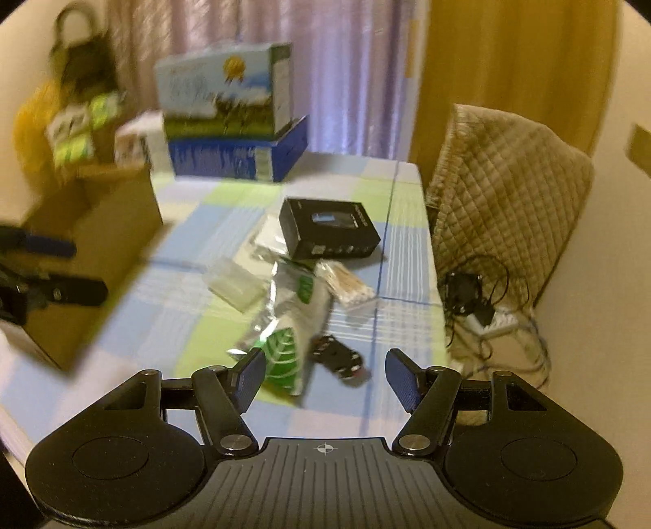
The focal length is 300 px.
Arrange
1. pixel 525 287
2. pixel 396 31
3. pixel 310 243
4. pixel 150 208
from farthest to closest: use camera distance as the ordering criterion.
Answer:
1. pixel 396 31
2. pixel 525 287
3. pixel 150 208
4. pixel 310 243

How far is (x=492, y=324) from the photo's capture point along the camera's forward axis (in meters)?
0.743

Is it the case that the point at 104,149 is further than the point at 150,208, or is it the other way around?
the point at 104,149

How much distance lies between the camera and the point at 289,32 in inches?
43.06

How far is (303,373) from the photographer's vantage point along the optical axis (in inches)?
12.92

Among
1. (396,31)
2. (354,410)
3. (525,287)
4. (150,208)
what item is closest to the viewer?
(354,410)

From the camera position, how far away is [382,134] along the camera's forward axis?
1.416 m

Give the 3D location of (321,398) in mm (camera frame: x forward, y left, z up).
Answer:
(308, 1, -125)

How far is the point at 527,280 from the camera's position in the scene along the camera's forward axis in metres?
0.765

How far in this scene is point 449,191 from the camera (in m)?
0.686

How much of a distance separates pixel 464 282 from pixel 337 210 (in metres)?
0.550

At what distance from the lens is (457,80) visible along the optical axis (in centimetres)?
51.3

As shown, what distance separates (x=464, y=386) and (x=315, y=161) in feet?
2.346

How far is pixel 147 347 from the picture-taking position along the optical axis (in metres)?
0.341

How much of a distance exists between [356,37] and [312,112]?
47.4 cm

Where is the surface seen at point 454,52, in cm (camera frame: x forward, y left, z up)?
(46.2, -27.8, 48.3)

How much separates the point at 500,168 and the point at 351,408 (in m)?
0.647

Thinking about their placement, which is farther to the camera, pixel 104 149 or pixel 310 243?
pixel 104 149

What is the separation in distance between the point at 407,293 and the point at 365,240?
0.311 ft

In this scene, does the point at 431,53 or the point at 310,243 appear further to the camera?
the point at 431,53

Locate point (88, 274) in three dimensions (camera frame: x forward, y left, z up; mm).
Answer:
(340, 334, 9)

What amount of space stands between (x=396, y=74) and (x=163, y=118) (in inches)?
44.07

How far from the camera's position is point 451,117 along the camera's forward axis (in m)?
0.594
